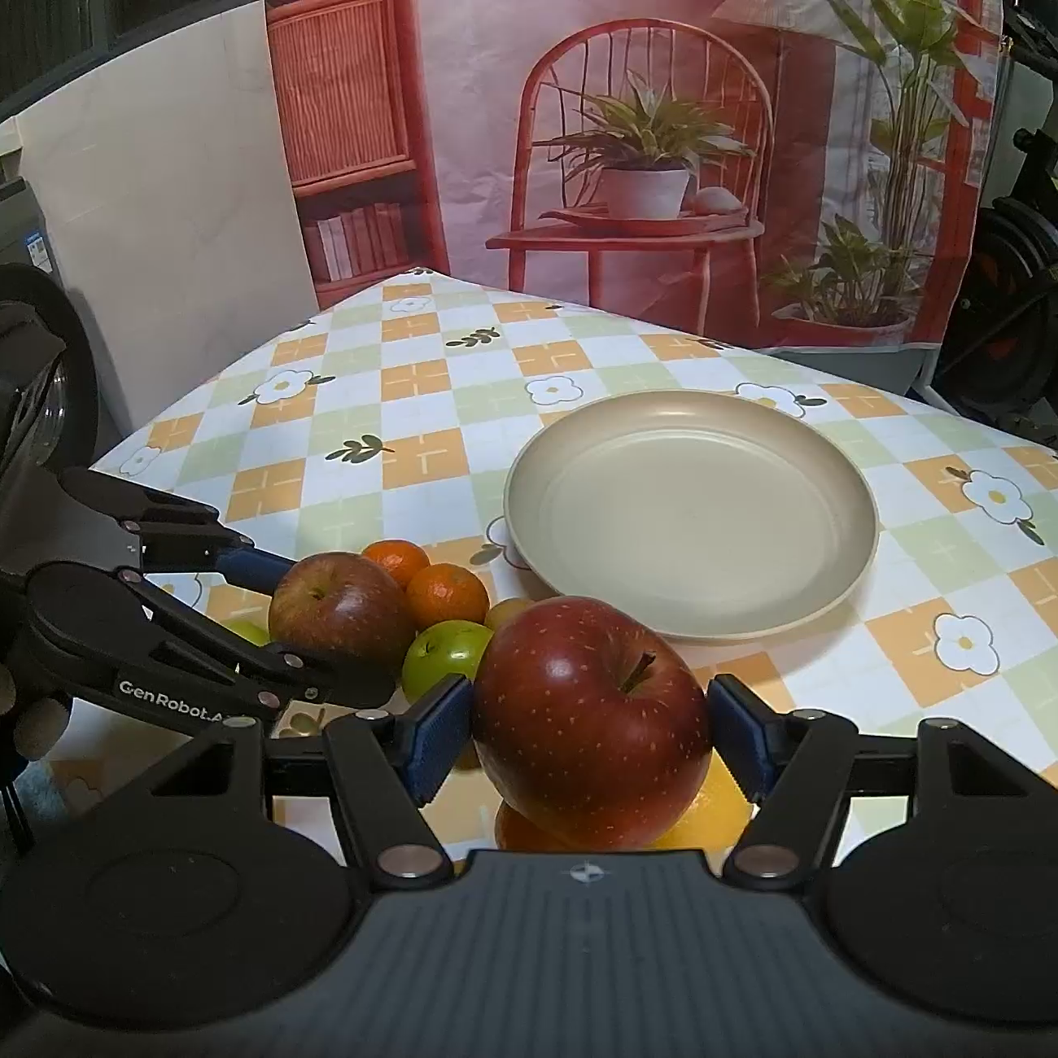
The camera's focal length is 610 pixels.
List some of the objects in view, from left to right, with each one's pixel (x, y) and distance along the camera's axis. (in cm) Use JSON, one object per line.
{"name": "small orange fruit", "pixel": [403, 559], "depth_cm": 27.8}
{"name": "small orange fruit", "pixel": [439, 592], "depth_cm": 25.3}
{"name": "green apple", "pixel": [444, 649], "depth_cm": 22.0}
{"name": "beige round plate", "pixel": [696, 515], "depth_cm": 32.7}

